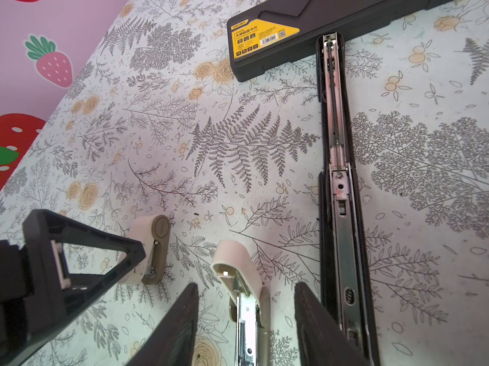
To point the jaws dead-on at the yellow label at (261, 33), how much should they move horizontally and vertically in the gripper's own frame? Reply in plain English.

The alignment correction needed for the yellow label at (261, 33) in the tool frame is 2.1 cm to the right and 12.2 cm up.

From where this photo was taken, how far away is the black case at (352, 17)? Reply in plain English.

Measured from the camera, the black case at (352, 17) is 21.4 cm away.

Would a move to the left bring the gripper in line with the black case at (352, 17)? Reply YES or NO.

NO.

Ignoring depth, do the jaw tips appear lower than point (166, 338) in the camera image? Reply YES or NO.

NO.

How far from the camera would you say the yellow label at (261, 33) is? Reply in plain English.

Along the camera's viewing axis, the yellow label at (261, 33) is 25.0 cm out.

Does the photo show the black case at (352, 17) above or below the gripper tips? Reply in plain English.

In the photo, the black case at (352, 17) is above the gripper tips.

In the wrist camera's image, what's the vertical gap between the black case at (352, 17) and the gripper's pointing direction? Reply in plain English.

In gripper coordinates, the vertical delta from the gripper's pointing axis to the black case at (352, 17) is 13.2 cm up.

